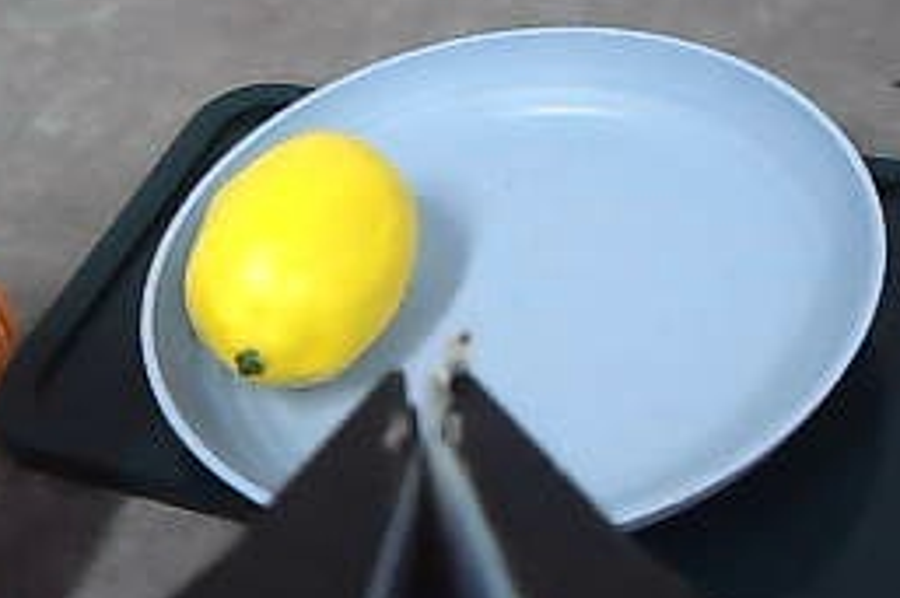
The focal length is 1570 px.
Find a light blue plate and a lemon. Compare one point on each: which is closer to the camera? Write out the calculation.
Light blue plate: at (653, 225), depth ≈ 44.6 cm
Lemon: at (302, 260), depth ≈ 39.7 cm
Depths: 39.7 < 44.6
Closer to the camera: lemon
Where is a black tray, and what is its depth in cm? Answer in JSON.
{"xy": [856, 547], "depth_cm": 36.4}
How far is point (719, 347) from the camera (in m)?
0.408
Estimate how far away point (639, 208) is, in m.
0.453
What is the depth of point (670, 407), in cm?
39.7
